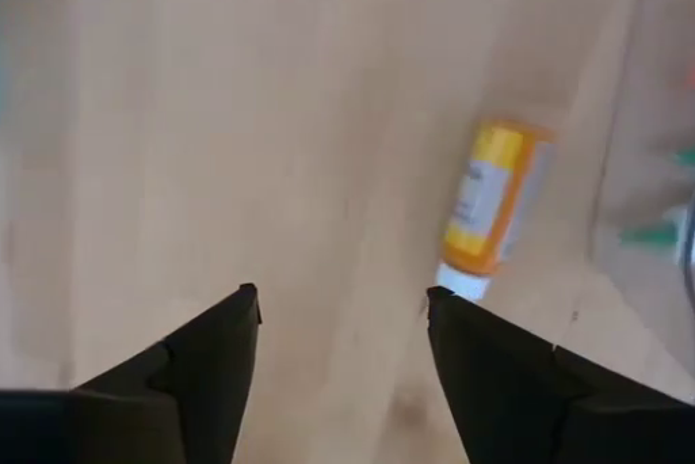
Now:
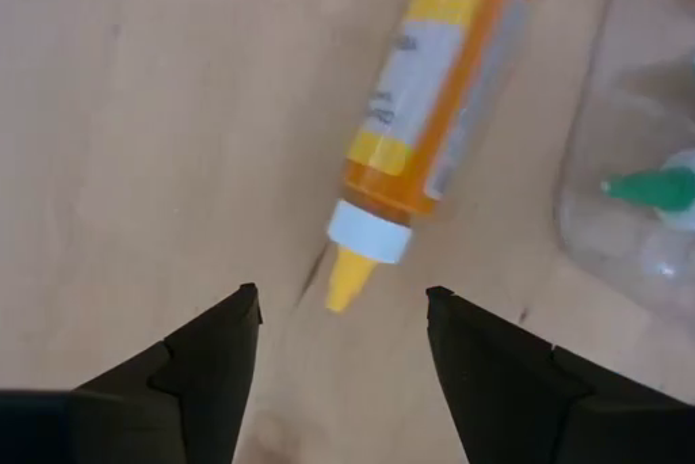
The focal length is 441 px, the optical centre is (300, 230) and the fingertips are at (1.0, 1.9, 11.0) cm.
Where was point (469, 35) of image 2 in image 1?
[515, 172]
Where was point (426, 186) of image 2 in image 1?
[496, 257]
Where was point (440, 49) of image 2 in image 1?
[498, 181]
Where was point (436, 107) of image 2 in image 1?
[494, 213]
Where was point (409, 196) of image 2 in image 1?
[486, 264]
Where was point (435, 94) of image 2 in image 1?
[492, 206]
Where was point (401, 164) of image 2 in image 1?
[479, 248]
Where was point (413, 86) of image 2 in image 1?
[482, 201]
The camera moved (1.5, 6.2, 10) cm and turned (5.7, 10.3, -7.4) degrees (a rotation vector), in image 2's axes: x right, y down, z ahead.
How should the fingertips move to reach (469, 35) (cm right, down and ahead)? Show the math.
Match in image 1: (515, 172)
Lens distortion: small
With the camera's turn undone = (515, 172) rotated by (-5.7, -10.3, 7.4) degrees = (426, 240)
Shift in y = 240 − 35 = 205 px
Pixels from centre = 240 − 230 = 10 px
Depth = (focal length × move down − pixels from centre × move ahead) / shift = (441 × 6.2 − 10 × 10) / 205 = (2734.2 − 100) / 205 = 2634.2 / 205 = 12.8 cm
Right of the camera = (x − centre x) × depth / focal length = (469 − 300) × 12.8 / 441 = 4.9 cm
Down from the camera = (y − centre y) × depth / focal length = (35 − 230) × 12.8 / 441 = -5.7 cm
From the fingertips = (right, down, depth) − fingertips = (4.9, -5.7, 12.8) − (1.0, 1.9, 11.0) = (3.9, -7.6, 1.8) cm
Between the fingers? no
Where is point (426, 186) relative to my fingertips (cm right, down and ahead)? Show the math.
Match in image 1: (496, 257)
Lens distortion: small
With the camera's turn undone = (496, 257) rotated by (-5.7, -10.3, 7.4) degrees = (402, 318)
Shift in y = 318 − 186 = 132 px
Pixels from centre = 318 − 230 = 88 px
Depth = (focal length × move down − pixels from centre × move ahead) / shift = (441 × 6.2 − 88 × 10) / 132 = (2734.2 − 880) / 132 = 1854.2 / 132 = 14.0 cm
Right of the camera = (x − centre x) × depth / focal length = (426 − 300) × 14.0 / 441 = 4.0 cm
Down from the camera = (y − centre y) × depth / focal length = (186 − 230) × 14.0 / 441 = -1.4 cm
From the fingertips = (right, down, depth) − fingertips = (4.0, -1.4, 14.0) − (1.0, 1.9, 11.0) = (3.0, -3.3, 3.0) cm
Between the fingers? no
